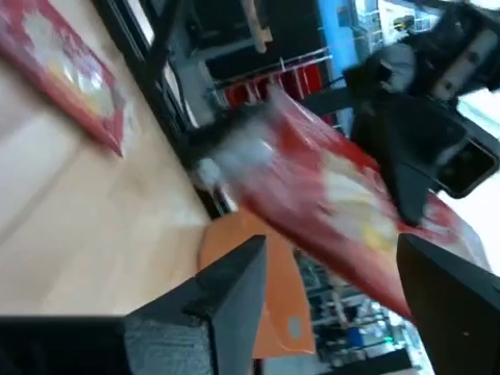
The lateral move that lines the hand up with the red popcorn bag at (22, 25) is 230 millimeters left.
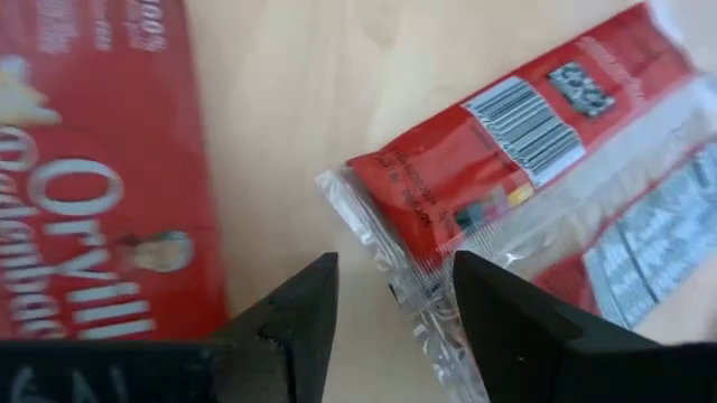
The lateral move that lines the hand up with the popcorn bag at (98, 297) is 71 millimeters left.
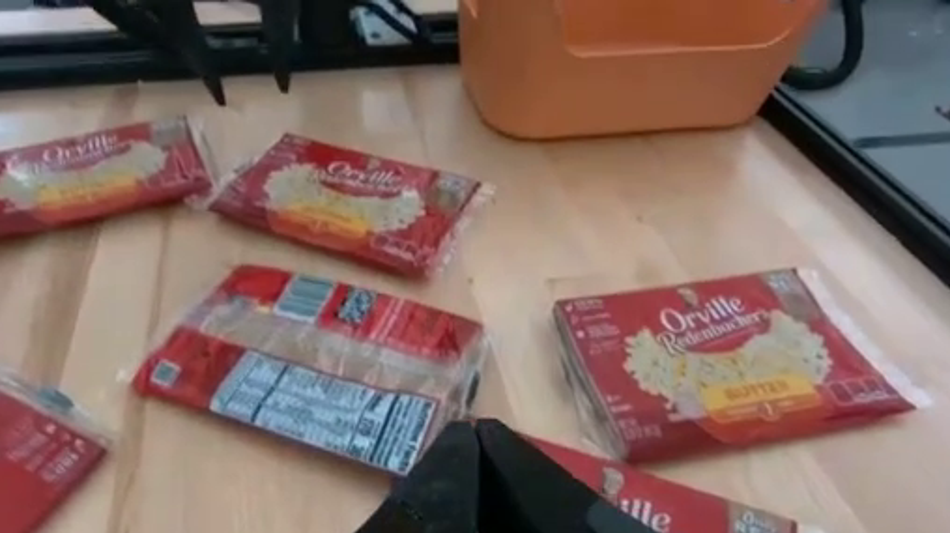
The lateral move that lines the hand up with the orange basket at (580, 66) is 107 millimeters right.
